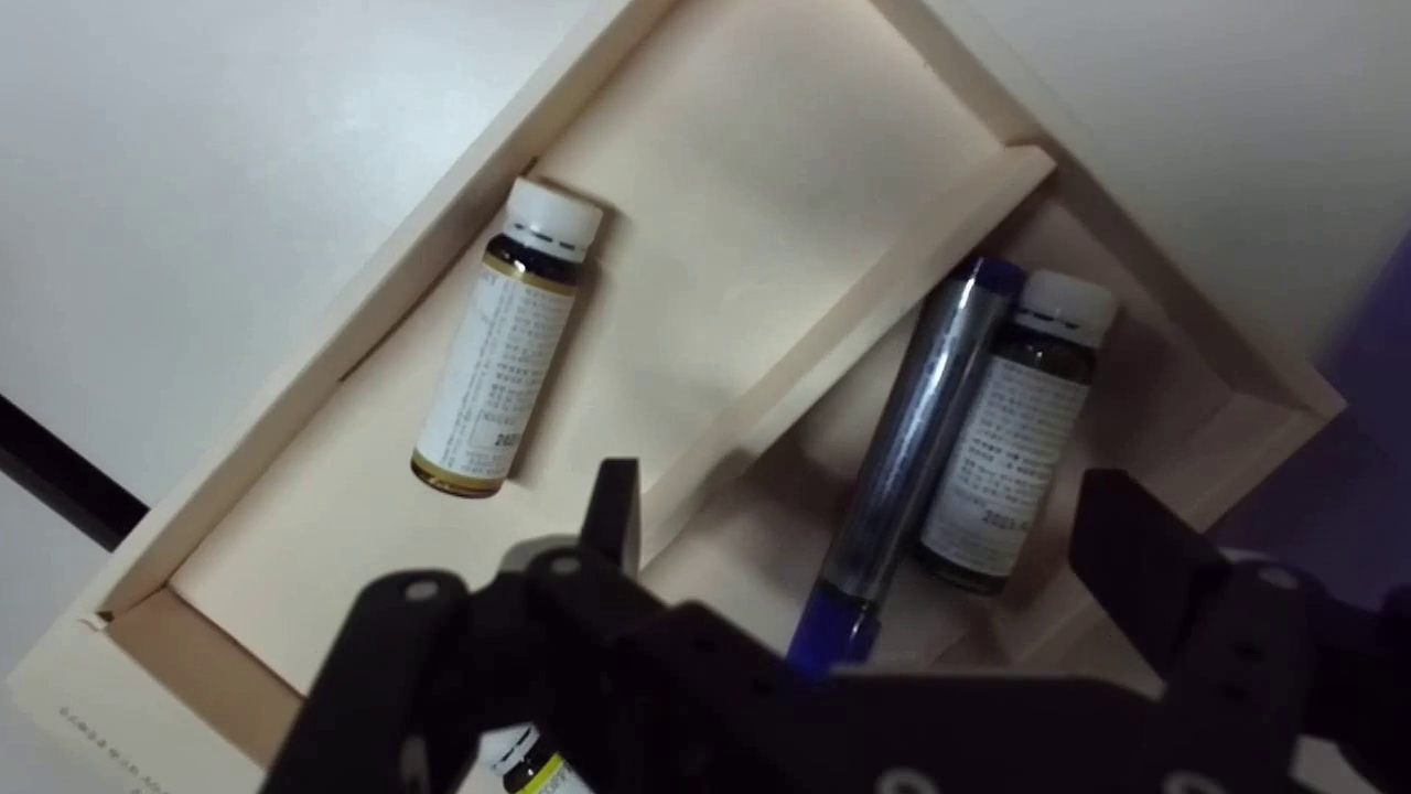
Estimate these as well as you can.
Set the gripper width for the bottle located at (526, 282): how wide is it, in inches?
about 0.9 inches

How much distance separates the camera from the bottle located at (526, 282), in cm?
about 18.7 centimeters

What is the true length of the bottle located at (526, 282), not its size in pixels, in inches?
about 3.0 inches

